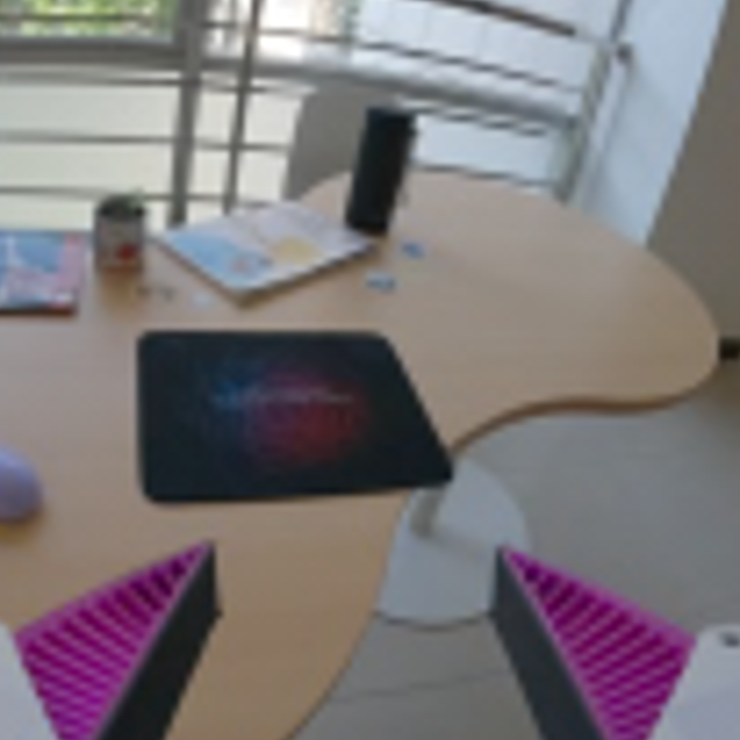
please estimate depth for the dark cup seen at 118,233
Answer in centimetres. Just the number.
72.6
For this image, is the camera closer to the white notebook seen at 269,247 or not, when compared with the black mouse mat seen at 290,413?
nope
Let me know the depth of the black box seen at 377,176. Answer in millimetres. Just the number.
969
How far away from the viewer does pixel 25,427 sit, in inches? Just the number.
20.9
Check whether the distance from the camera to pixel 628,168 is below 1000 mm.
nope
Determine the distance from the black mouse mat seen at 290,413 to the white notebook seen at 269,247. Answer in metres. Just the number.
0.345
